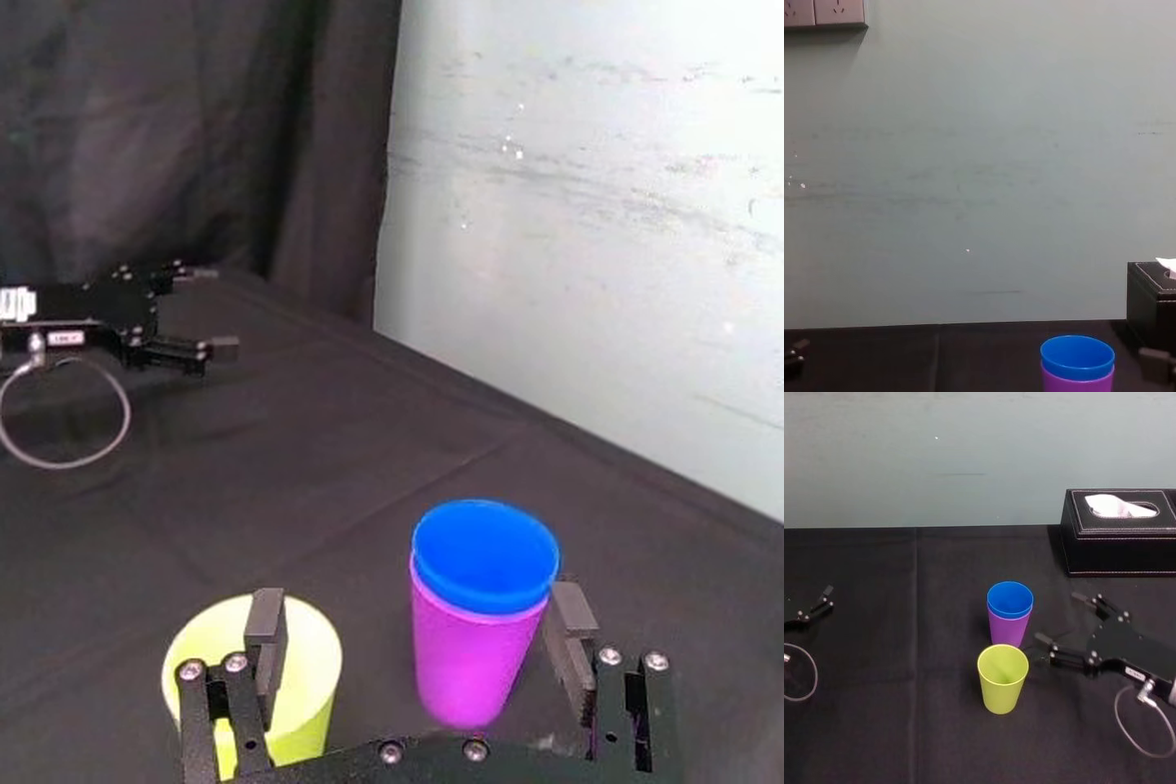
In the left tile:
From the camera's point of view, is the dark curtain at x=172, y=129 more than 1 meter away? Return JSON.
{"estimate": false}
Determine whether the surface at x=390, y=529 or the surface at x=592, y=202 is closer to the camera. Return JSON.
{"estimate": "surface at x=390, y=529"}
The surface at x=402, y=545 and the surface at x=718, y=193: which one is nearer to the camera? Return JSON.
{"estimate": "surface at x=402, y=545"}
